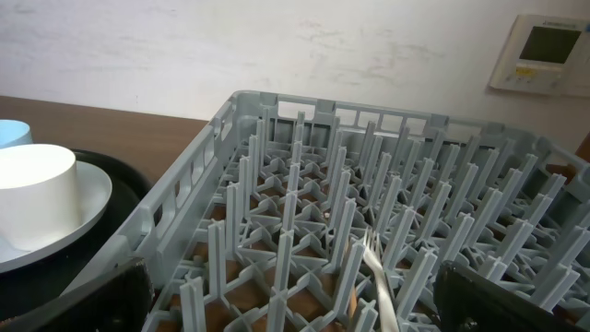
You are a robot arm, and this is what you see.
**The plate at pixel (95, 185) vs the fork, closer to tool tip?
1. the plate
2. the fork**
2

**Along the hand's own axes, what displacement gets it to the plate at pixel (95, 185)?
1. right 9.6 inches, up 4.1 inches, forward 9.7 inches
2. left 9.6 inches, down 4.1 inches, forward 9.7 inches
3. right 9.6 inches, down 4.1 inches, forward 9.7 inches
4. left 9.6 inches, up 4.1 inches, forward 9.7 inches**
2

